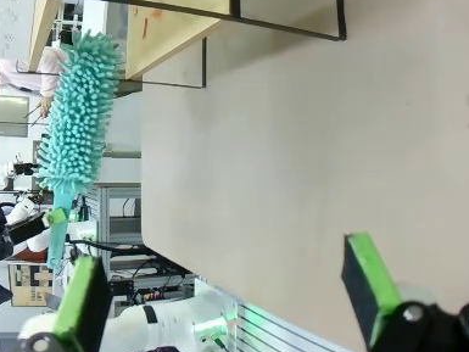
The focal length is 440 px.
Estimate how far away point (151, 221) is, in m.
1.122
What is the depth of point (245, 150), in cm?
71.4
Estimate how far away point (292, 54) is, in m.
0.608
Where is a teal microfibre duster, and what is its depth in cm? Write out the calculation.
Location: (71, 150)
Endpoints: (62, 193), (96, 34)
Size in the image = √((96 - 62)² + (193 - 34)²) = 163 px
Actual size ≈ 27.8 cm
Depth = focal length · actual size / size in the image = 440 · 27.8 / 163 = 75.0 cm
